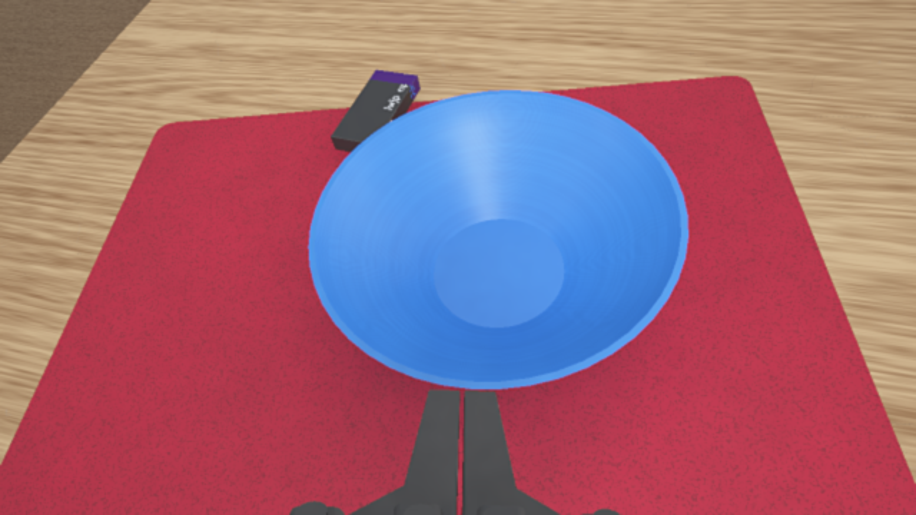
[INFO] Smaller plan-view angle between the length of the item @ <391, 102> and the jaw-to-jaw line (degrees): 71°
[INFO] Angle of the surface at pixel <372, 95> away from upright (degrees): 90°
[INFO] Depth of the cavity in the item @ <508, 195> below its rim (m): 0.06 meters
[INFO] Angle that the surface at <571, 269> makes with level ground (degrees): 38°
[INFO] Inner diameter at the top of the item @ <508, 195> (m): 0.22 meters
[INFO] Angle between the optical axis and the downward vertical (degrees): 36°
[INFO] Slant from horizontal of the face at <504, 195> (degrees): 39°
